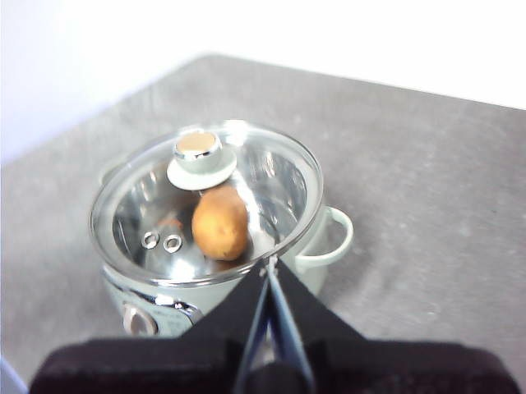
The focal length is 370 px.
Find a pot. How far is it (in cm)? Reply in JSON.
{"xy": [163, 285], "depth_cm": 30.8}
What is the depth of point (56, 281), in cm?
49.3
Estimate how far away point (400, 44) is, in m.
0.732
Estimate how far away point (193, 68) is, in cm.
97.8
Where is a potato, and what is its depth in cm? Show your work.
Pixel: (219, 221)
Edges: (191, 222), (246, 222)
Size in the image = 246 - 191 = 55 px
Actual size ≈ 6.0 cm
Depth = focal length · actual size / size in the image = 370 · 6.0 / 55 = 40.4 cm
